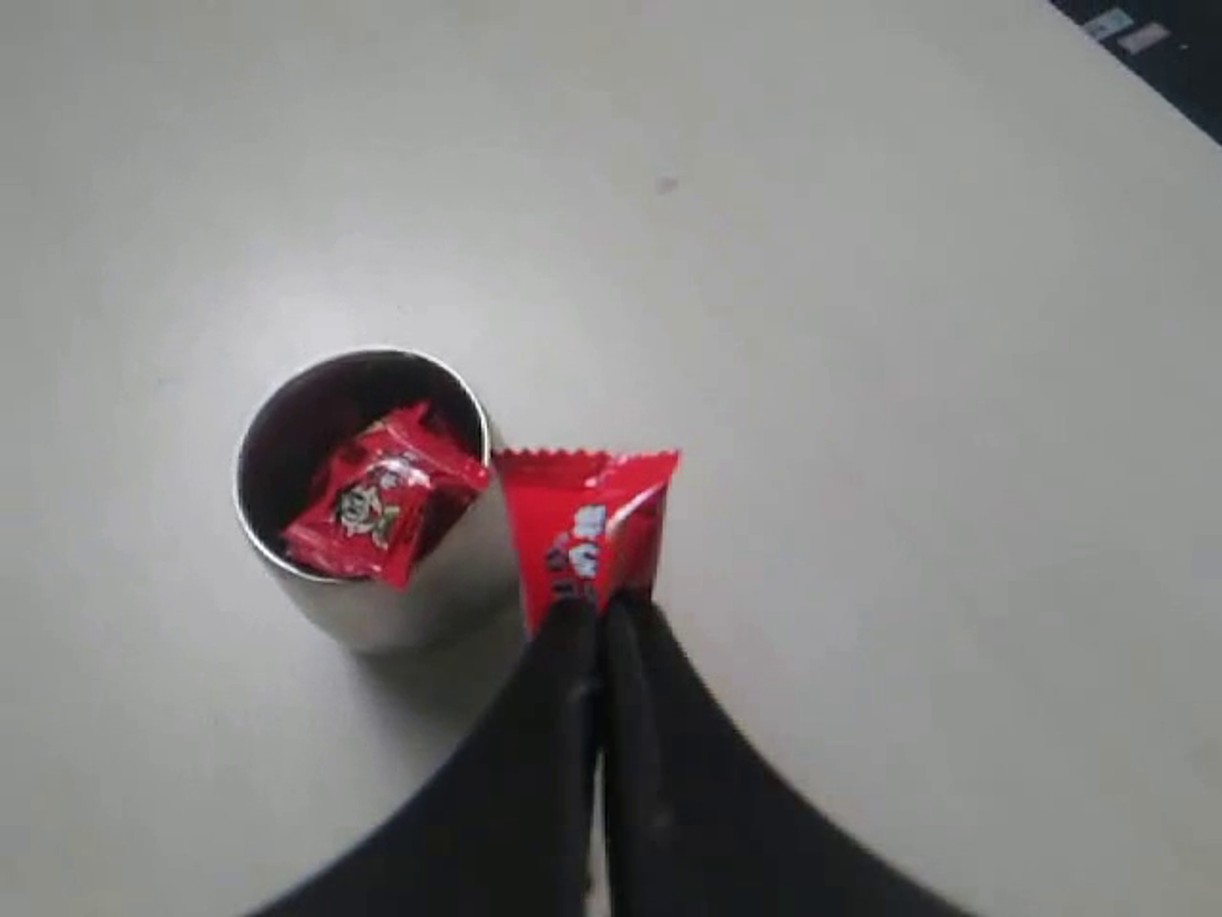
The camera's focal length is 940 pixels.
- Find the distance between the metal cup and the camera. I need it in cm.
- approx. 25.4 centimeters
